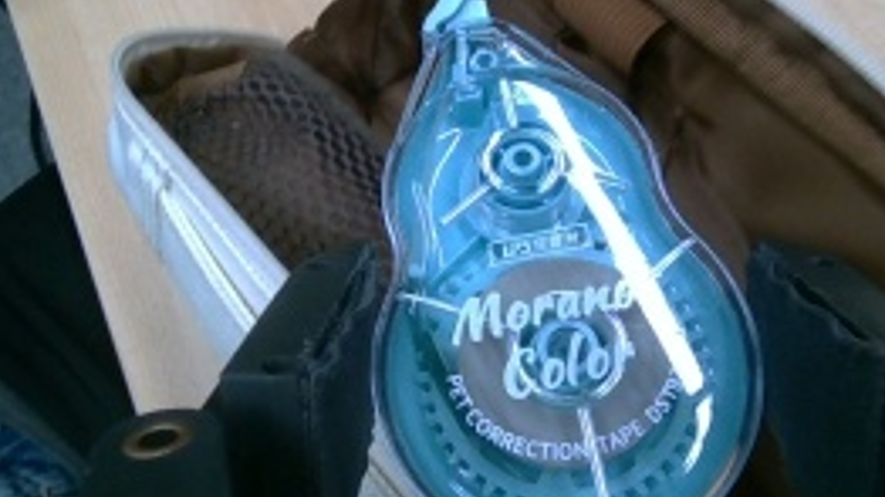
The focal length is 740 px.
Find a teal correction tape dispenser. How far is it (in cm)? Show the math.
Location: (565, 349)
Opposite edges: (376, 365), (663, 193)
Span in the image = sqrt((663 - 376)^2 + (365 - 193)^2) = 335 px
Real span: about 3.9 cm
Distance = focal length * real span / span in the image = 740 * 3.9 / 335 = 8.6 cm
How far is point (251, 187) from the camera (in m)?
0.16
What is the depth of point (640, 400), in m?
0.08
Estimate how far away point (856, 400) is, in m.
0.07
